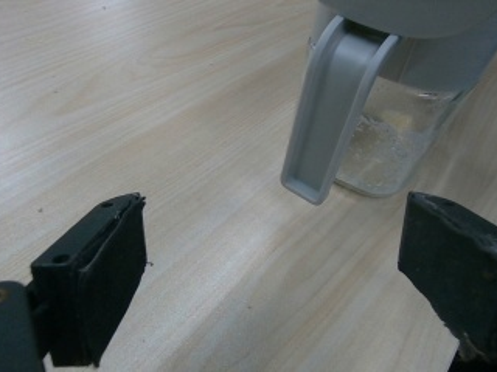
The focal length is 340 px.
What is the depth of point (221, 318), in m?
0.134
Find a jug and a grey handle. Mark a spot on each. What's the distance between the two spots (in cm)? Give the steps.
Jug: pixel (371, 138), depth ≈ 15.6 cm
Grey handle: pixel (350, 53), depth ≈ 11.3 cm
Offset in the image plane ≈ 3.3 cm
Depth offset = 15.6 - 11.3 = 4.3 cm
Straight-line distance = √(offset in the image plane² + depth offset²) = √(3.3² + 4.3²) = 5.4 cm
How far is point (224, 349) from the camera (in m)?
0.127
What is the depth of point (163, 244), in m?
0.154
